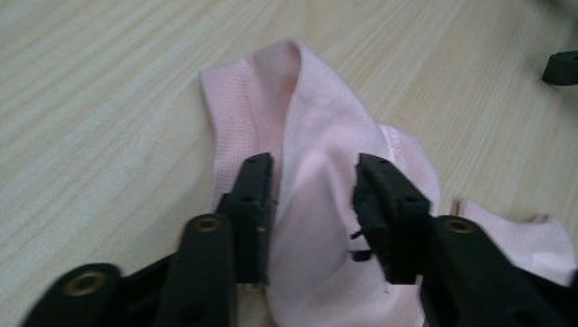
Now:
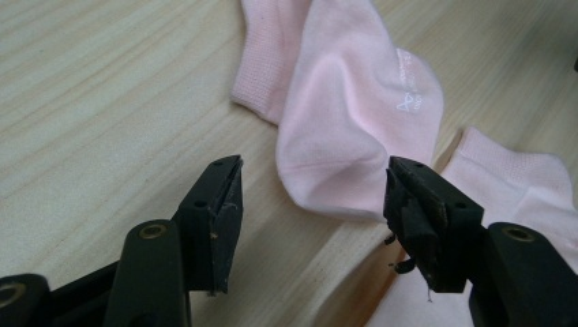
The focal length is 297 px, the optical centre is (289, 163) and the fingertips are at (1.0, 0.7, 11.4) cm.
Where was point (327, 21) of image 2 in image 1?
[307, 120]
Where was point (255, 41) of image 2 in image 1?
[227, 148]
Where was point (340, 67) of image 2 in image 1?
[324, 165]
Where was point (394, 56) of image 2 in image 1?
[381, 137]
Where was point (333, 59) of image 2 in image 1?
[316, 156]
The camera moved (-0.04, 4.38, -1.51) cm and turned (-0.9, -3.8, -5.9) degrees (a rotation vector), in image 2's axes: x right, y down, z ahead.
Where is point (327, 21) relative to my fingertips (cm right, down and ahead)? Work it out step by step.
Match in image 1: (307, 120)
Lens distortion: small
Corrected for the turn = (307, 120) rotated by (0.9, 3.8, 5.9) degrees = (332, 118)
Disparity in y = 118 − 21 = 97 px
Pixels from centre = 118 − 163 = -45 px
Depth = (focal length × move down − pixels from centre × move ahead) / disparity = (297 × 4.38 − (-45) × (-1.51)) / 97 = (1300.86 − 67.95) / 97 = 1232.91 / 97 = 12.7 cm
Right of the camera = (x − centre x) × depth / focal length = (327 − 289) × 12.7 / 297 = 1.6 cm
Down from the camera = (y − centre y) × depth / focal length = (21 − 163) × 12.7 / 297 = -6.1 cm
Offset = (right, down, depth) − fingertips = (1.6, -6.1, 12.7) − (1.0, 0.7, 11.4) = (0.6, -6.8, 1.3) cm
Is that point where the fingertips would close? no
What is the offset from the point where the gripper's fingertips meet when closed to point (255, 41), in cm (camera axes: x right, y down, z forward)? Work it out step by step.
Match in image 1: (227, 148)
Lens distortion: small
Corrected for the turn = (227, 148) rotated by (0.9, 3.8, 5.9) degrees = (249, 138)
Disparity in y = 138 − 41 = 97 px
Pixels from centre = 138 − 163 = -25 px
Depth = (focal length × move down − pixels from centre × move ahead) / disparity = (297 × 4.38 − (-25) × (-1.51)) / 97 = (1300.86 − 37.75) / 97 = 1263.11 / 97 = 13.0 cm
Right of the camera = (x − centre x) × depth / focal length = (255 − 289) × 13.0 / 297 = -1.5 cm
Down from the camera = (y − centre y) × depth / focal length = (41 − 163) × 13.0 / 297 = -5.3 cm
Offset = (right, down, depth) − fingertips = (-1.5, -5.3, 13.0) − (1.0, 0.7, 11.4) = (-2.5, -6.0, 1.6) cm
Is that point where the fingertips would close? no
